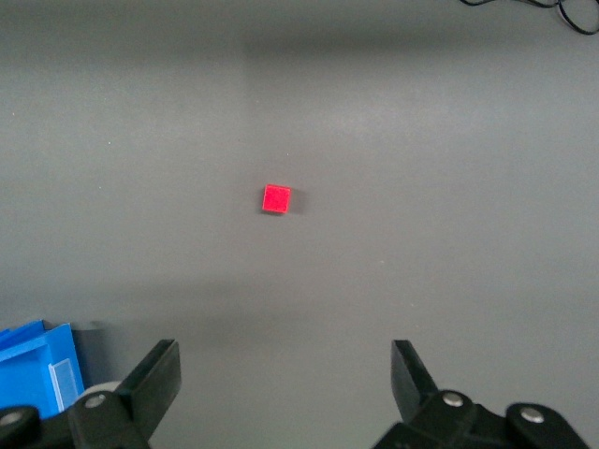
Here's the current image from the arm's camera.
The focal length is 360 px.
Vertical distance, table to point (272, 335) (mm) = 0
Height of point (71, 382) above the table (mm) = 47
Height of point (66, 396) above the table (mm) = 60
